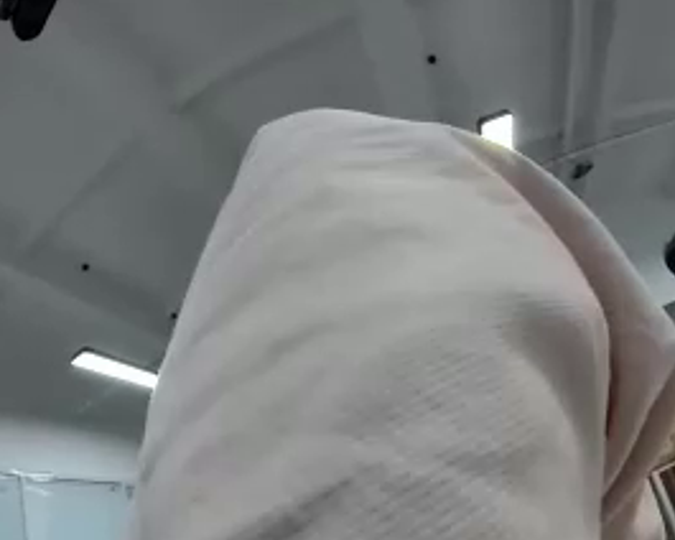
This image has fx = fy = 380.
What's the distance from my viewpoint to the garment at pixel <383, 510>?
4.4 cm.
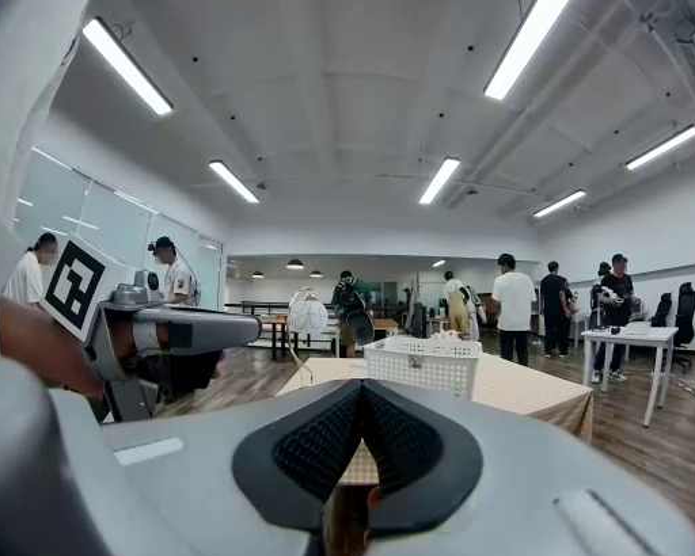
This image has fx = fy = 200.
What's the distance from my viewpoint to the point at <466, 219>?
428.6 cm.
